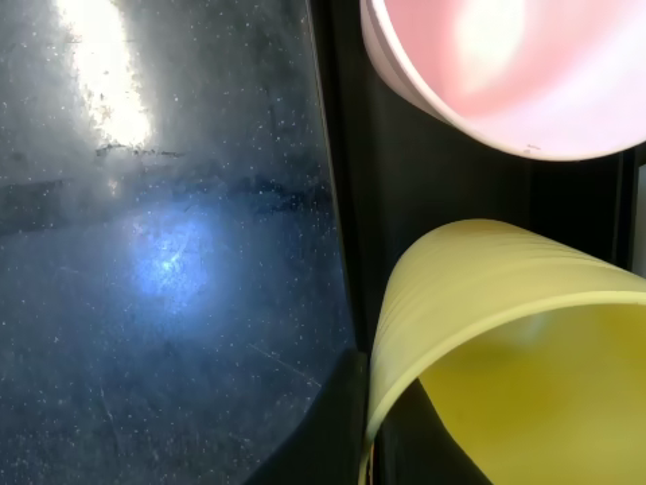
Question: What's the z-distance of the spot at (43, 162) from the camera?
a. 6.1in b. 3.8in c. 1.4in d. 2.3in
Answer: a.

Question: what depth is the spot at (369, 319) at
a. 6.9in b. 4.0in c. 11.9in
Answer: a.

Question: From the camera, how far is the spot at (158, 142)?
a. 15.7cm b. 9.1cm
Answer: a.

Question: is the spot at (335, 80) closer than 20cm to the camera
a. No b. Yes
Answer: b.

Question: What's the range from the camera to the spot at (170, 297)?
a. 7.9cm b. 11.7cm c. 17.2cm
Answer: c.

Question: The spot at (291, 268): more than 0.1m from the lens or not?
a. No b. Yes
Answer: b.

